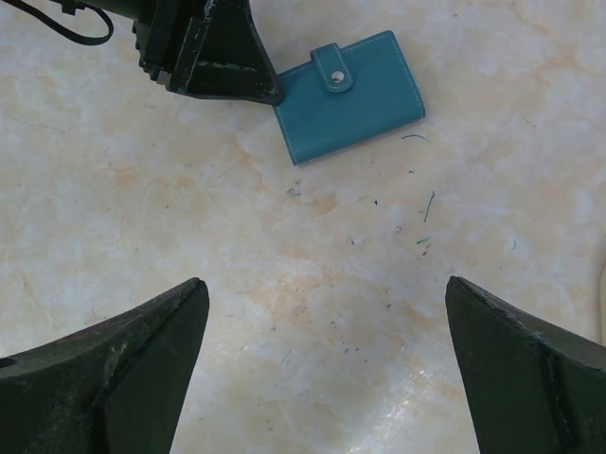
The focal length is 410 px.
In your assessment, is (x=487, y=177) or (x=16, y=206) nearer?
(x=487, y=177)

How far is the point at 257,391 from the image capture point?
0.292 m

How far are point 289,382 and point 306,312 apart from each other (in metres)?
0.050

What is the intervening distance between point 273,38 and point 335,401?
0.286 m

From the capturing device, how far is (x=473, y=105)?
0.994ft

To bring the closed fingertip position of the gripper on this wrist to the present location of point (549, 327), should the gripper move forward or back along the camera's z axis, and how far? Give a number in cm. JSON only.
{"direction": "back", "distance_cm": 5.3}

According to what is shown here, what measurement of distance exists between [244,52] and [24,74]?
0.746ft

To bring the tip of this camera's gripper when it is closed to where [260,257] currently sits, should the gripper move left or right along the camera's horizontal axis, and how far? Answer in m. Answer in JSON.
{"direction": "left", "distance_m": 0.039}

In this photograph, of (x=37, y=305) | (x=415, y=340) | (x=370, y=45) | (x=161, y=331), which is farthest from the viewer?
(x=37, y=305)

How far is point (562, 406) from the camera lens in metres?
0.071

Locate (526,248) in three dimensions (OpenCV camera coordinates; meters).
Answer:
(0.160, 0.015, 0.279)

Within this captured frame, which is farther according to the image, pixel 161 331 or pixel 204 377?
pixel 204 377

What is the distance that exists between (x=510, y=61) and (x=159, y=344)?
12.60 inches

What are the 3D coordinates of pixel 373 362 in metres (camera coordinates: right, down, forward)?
(0.050, 0.095, 0.283)

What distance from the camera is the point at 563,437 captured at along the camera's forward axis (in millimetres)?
70

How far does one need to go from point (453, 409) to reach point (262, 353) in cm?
13.7

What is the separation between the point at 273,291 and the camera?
0.302m

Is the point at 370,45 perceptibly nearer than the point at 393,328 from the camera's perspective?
No

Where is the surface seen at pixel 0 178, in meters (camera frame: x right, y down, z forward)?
(-0.247, -0.040, 0.354)

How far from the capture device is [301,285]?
30.0 cm

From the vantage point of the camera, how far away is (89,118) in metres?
0.351

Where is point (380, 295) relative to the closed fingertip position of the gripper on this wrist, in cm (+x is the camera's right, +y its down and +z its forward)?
(4.7, 2.8, 14.1)

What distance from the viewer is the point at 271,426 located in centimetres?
28.7

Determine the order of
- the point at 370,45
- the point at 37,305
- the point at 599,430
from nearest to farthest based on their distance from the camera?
1. the point at 599,430
2. the point at 370,45
3. the point at 37,305

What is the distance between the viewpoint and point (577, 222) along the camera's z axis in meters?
0.276

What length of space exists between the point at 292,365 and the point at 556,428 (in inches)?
9.20

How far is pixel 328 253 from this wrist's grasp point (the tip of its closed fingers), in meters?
0.153
